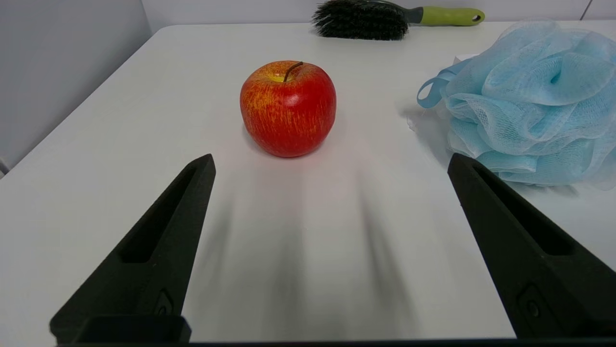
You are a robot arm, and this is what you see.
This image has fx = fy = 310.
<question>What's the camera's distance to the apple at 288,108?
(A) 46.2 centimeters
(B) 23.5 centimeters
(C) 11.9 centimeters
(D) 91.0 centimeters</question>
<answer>(B) 23.5 centimeters</answer>
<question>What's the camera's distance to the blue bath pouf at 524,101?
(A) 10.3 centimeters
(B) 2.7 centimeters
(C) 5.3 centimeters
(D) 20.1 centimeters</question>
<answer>(D) 20.1 centimeters</answer>
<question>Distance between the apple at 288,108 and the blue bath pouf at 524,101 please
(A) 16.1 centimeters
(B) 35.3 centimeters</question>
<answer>(A) 16.1 centimeters</answer>
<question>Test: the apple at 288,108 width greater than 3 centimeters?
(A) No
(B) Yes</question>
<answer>(B) Yes</answer>
